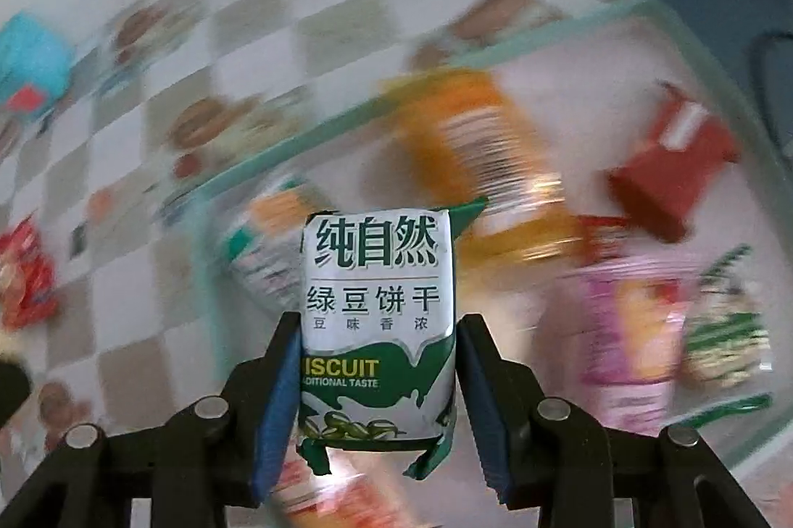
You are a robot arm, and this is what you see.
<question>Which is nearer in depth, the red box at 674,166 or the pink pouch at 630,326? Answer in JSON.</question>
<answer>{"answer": "pink pouch"}</answer>
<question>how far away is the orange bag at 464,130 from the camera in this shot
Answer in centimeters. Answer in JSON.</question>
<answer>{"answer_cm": 17.6}</answer>
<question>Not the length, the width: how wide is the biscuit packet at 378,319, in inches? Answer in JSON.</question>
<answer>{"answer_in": 1.5}</answer>
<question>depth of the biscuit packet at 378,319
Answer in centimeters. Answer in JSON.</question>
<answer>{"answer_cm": 10.7}</answer>
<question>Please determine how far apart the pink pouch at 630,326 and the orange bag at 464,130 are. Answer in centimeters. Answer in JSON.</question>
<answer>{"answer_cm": 10.0}</answer>
